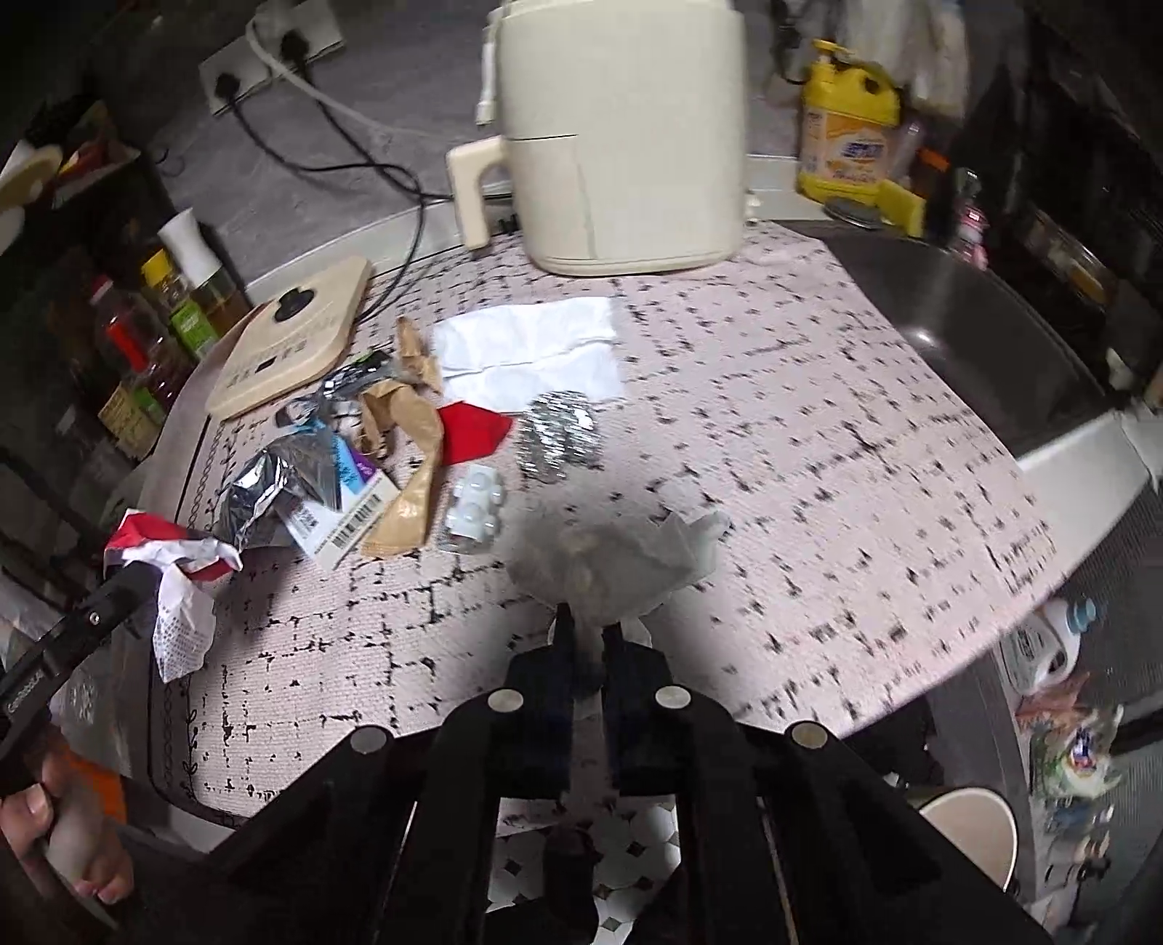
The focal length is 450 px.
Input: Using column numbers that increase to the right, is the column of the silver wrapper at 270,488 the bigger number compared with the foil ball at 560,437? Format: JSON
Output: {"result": "no"}
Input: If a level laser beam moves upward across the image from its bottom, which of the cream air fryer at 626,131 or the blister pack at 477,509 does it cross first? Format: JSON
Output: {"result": "the blister pack"}
